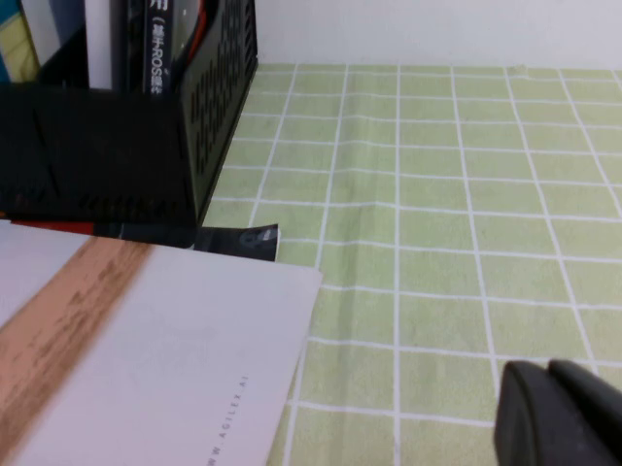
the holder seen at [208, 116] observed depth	382 mm.
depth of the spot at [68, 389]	278 mm.
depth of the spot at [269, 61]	561 mm.
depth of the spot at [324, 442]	260 mm.
